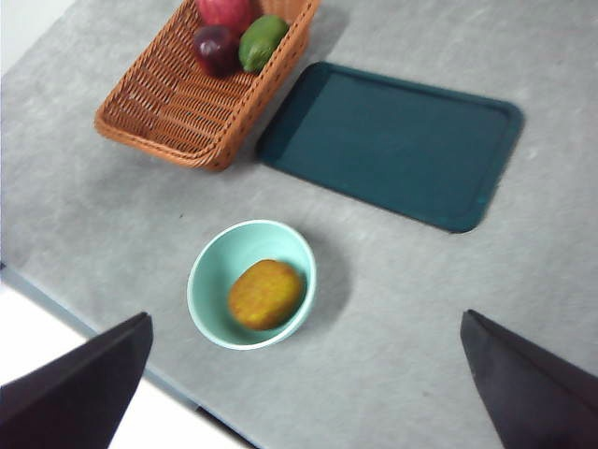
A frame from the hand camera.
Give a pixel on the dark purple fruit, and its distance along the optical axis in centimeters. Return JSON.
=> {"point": [214, 48], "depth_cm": 51.7}
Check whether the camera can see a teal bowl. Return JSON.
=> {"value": true}
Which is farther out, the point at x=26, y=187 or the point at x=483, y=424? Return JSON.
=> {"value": "point at x=26, y=187"}
